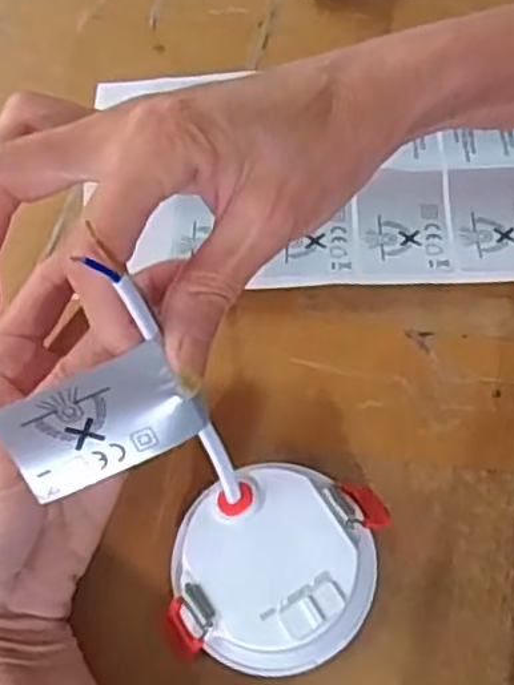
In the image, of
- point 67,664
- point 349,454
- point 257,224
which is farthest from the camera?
point 349,454

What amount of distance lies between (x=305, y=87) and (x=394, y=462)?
0.152 meters

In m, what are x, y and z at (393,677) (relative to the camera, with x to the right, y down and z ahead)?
(0.048, 0.117, 0.289)

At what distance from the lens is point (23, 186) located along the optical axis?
0.791 feet

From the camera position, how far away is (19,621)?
26.7 cm

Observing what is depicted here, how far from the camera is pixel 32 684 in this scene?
25.6 cm

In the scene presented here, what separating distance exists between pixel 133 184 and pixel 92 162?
24mm

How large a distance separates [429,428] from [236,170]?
14.2 centimetres

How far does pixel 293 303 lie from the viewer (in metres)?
0.353

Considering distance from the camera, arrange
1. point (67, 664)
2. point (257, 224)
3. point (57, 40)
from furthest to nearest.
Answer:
1. point (57, 40)
2. point (67, 664)
3. point (257, 224)

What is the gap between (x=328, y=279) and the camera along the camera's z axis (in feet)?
1.135

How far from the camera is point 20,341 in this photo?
28.5cm

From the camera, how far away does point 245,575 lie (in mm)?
278

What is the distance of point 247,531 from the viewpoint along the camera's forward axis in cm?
28.3

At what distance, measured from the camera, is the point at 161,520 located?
1.043 ft

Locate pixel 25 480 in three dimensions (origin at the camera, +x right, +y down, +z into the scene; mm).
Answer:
(-71, 42, 254)

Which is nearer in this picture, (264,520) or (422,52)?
(422,52)

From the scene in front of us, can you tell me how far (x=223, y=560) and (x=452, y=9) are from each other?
0.318m

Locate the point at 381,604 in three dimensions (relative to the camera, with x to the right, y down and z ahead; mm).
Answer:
(45, 95, 299)

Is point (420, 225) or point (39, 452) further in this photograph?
point (420, 225)

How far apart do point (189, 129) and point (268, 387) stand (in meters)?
0.139

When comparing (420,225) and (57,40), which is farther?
(57,40)

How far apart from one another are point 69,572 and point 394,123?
0.185 meters
